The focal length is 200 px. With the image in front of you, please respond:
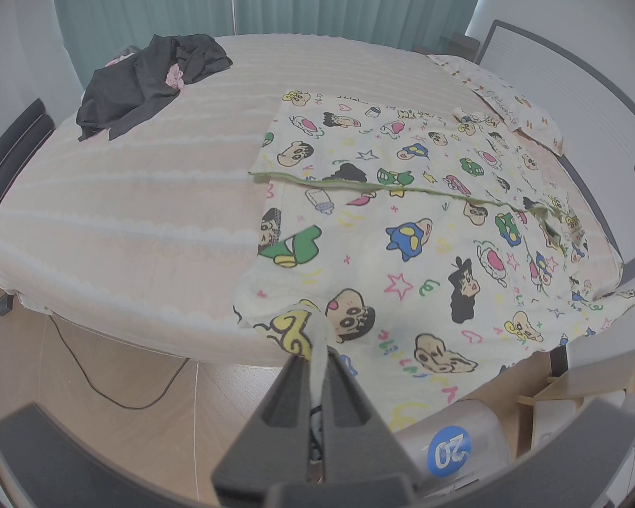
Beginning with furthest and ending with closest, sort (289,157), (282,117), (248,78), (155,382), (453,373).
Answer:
(155,382)
(248,78)
(282,117)
(289,157)
(453,373)

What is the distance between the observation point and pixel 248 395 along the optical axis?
0.46m

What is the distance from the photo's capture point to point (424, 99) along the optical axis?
38.7 cm

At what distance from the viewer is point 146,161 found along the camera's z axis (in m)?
0.21

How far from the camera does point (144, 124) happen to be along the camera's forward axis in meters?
0.25

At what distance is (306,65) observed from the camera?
16.58 inches

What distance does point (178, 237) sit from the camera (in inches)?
6.65

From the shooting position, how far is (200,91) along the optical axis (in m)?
0.32

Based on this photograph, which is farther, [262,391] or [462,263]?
[262,391]

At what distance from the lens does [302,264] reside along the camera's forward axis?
155 millimetres

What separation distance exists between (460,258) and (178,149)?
0.37 metres

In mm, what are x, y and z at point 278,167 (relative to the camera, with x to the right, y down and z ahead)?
(-44, -96, 212)

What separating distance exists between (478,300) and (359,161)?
0.20 meters

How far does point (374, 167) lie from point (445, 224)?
0.10m

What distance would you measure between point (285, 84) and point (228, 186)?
321 mm

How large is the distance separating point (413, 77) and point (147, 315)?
33.93 inches

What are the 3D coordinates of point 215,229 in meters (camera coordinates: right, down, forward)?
(-0.096, -0.022, 0.176)

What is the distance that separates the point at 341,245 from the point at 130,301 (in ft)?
0.68

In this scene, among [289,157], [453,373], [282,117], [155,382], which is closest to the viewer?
[453,373]

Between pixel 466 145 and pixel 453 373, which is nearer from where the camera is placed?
pixel 453 373

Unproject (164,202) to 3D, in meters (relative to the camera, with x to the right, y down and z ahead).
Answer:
(-0.167, -0.054, 0.184)

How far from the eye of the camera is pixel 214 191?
7.68 inches

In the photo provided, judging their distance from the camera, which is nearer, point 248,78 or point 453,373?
point 453,373
